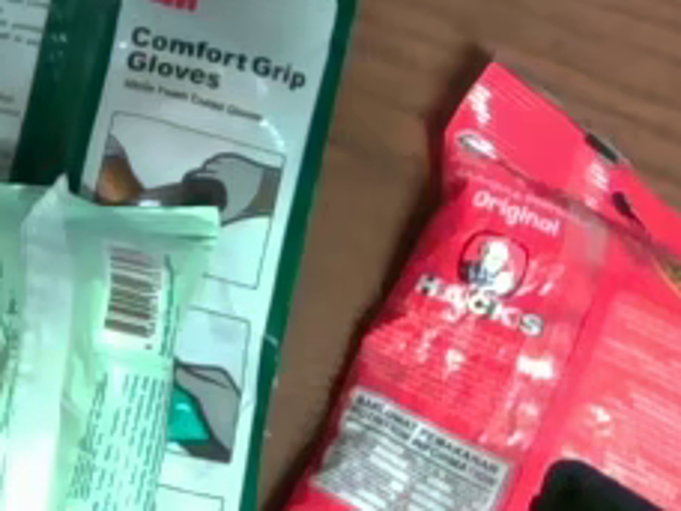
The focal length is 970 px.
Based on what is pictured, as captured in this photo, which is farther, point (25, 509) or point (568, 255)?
point (568, 255)

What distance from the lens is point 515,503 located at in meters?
0.27

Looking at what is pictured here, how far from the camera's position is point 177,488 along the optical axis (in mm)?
255

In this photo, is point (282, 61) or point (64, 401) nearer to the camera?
point (64, 401)

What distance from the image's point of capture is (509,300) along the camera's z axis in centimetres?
28.3

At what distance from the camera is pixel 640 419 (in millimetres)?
281

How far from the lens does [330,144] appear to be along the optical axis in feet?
1.00

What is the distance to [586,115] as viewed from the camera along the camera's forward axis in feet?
1.10

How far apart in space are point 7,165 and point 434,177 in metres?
0.13

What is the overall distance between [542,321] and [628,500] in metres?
0.19

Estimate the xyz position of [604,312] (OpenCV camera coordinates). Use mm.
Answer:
(68, 14, 282)

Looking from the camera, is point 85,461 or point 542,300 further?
point 542,300

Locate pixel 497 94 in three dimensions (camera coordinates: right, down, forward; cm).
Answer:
(4.5, -4.8, 30.2)

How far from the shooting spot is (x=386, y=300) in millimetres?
305

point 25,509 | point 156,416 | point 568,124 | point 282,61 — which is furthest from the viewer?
point 568,124

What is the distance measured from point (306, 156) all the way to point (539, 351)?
0.08m

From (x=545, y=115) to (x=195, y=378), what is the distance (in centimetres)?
13.2

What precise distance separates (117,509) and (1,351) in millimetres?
48

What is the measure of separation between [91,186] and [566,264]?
0.430 ft

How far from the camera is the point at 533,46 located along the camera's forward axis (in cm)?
33.3

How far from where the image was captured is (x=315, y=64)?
27.6 cm

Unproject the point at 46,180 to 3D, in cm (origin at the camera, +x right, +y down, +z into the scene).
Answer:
(-7.9, -2.0, 25.3)

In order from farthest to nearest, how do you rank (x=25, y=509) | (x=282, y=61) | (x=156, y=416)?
(x=282, y=61), (x=156, y=416), (x=25, y=509)
